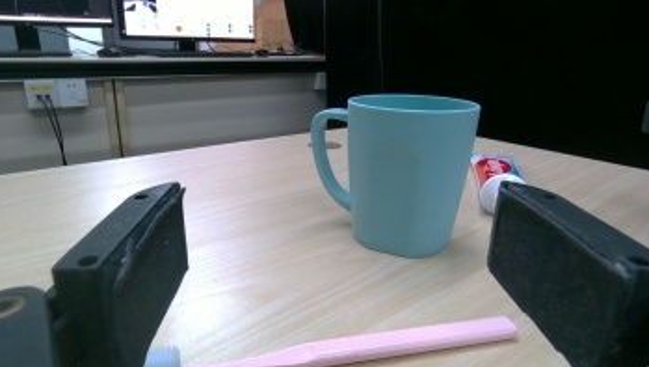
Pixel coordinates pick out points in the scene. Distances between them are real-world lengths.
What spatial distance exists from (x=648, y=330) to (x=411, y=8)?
5.251ft

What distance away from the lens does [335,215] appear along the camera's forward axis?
0.344 m

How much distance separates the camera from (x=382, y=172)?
261 mm

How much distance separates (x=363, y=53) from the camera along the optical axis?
1471 millimetres

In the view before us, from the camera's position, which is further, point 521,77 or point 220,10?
point 220,10

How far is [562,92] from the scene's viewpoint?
3.550 ft

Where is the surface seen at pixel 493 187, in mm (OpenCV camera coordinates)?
(139, 3, 343)

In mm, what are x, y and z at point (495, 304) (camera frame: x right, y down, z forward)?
(95, 68, 233)

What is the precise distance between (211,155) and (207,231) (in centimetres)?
22.7

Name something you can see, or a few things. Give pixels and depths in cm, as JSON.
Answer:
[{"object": "cup", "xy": [410, 174], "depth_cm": 25.5}, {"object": "toothbrush", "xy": [322, 353], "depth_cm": 18.2}]

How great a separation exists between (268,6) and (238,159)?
7.848 feet

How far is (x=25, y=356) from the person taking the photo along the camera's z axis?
48mm

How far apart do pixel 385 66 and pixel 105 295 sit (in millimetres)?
1506

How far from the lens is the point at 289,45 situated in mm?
2094

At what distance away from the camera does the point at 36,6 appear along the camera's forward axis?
4.506 ft

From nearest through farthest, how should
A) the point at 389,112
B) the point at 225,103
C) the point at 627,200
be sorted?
the point at 389,112 < the point at 627,200 < the point at 225,103

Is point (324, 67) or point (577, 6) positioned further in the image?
point (324, 67)

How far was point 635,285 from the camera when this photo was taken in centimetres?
6.4
